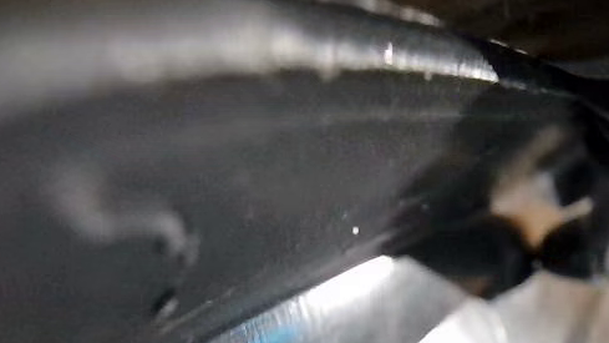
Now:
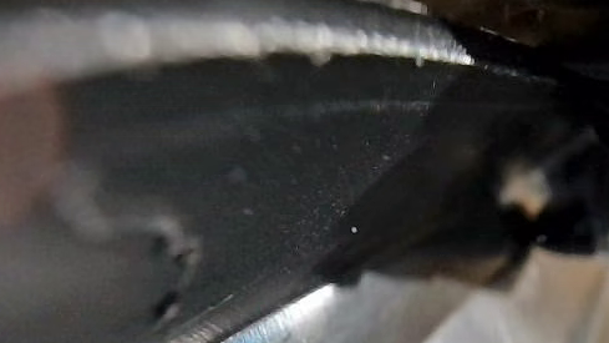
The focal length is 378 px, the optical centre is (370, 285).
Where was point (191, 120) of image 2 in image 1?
on the gripper
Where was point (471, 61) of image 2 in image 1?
moved
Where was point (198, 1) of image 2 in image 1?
moved
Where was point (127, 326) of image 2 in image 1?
on the gripper
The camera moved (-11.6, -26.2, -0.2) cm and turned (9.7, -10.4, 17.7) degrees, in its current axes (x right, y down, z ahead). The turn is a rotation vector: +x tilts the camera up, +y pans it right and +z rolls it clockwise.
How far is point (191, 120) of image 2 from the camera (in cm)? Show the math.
Match in image 1: it moves with the camera, so can't triangulate
Depth by eye ≈ 4.2 cm
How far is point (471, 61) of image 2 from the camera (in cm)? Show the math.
Match in image 1: it moved, so can't triangulate
Depth by eye ≈ 5.7 cm
